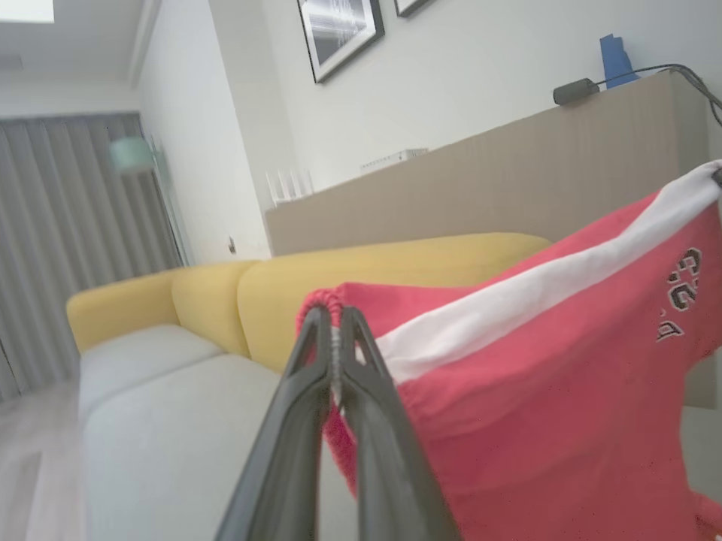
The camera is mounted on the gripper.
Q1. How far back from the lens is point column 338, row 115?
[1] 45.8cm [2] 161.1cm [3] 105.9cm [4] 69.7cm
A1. 2

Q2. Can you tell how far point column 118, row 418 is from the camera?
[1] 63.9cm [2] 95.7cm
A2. 2

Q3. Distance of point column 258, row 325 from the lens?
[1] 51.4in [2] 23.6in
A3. 1

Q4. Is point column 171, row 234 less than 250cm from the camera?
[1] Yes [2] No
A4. 2

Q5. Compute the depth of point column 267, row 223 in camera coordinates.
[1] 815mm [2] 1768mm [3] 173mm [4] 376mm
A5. 2

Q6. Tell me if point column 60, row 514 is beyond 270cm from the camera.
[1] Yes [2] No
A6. 2

